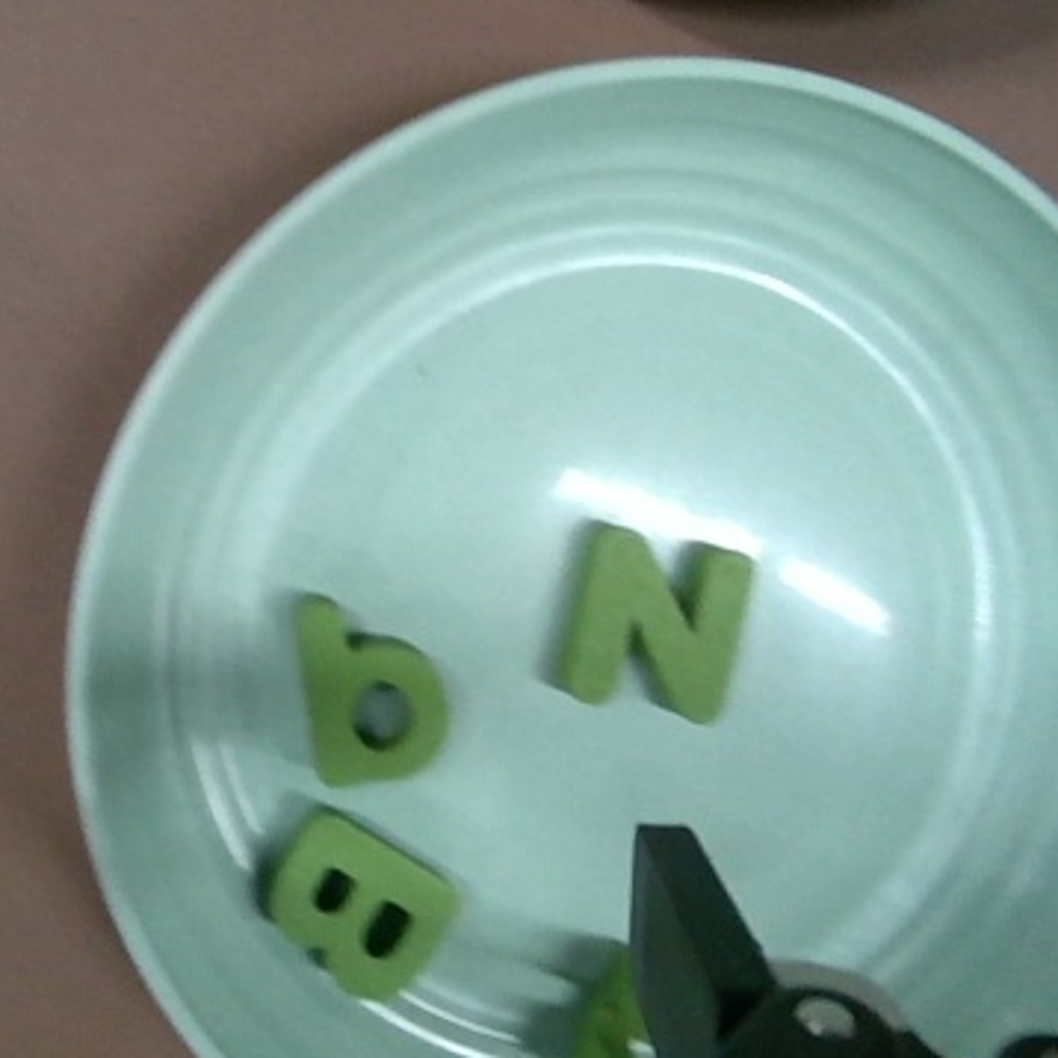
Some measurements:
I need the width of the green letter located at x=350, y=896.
2.2 cm
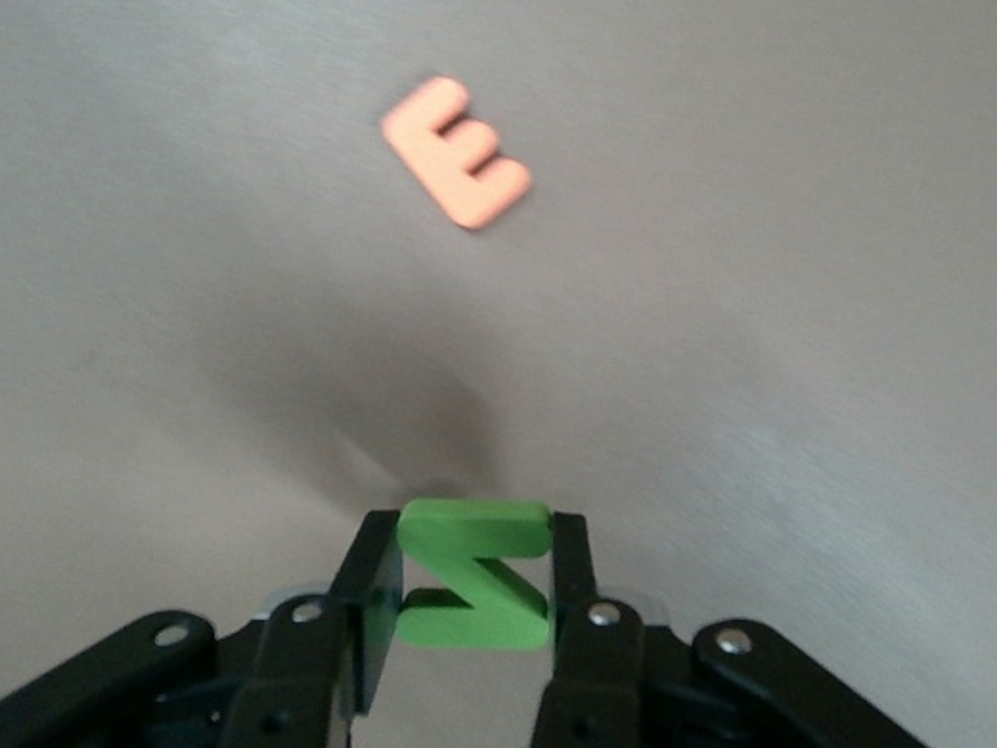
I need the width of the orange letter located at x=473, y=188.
2.0 cm
